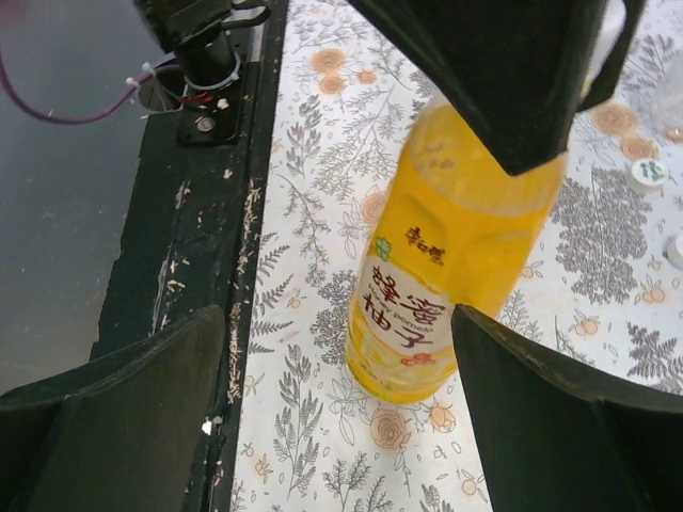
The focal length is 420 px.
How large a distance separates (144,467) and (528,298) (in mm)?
309

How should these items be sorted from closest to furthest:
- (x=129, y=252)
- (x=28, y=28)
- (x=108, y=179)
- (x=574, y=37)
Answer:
(x=574, y=37)
(x=129, y=252)
(x=108, y=179)
(x=28, y=28)

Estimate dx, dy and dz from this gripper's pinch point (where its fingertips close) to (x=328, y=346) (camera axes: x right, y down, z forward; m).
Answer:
(-0.010, 0.050, 0.188)

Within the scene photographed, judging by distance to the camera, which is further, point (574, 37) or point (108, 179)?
point (108, 179)

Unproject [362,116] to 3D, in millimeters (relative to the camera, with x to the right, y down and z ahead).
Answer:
(21, -150, 438)

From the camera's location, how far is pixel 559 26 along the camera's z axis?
2.80 inches

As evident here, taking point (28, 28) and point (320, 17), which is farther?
point (28, 28)

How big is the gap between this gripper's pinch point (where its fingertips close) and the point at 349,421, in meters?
0.191

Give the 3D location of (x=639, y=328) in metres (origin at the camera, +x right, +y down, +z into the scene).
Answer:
(0.224, 0.051, 0.312)

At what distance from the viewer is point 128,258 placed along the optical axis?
400 millimetres

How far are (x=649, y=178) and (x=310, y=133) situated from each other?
31.3 cm

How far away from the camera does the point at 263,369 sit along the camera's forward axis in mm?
336

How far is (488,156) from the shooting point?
0.101 m

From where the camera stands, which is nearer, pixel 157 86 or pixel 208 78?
pixel 208 78

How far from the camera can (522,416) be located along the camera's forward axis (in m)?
0.093

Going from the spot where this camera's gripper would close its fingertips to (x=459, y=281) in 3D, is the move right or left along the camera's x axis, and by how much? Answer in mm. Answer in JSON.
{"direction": "right", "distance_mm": 38}

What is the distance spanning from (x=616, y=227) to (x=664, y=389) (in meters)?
0.131

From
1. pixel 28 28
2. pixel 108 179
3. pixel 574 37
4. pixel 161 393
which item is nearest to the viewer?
pixel 574 37

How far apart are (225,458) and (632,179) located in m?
0.409

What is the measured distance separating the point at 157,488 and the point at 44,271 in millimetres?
401

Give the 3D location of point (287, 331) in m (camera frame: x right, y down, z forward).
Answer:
(-0.045, 0.058, 0.348)

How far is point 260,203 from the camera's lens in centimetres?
42.9

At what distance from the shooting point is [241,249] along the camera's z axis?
1.336ft

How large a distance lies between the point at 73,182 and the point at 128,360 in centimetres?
44.9

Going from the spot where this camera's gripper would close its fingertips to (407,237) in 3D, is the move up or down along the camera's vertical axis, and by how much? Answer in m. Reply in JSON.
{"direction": "up", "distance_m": 0.026}

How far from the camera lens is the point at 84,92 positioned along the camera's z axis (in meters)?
0.518

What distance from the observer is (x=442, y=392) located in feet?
1.022
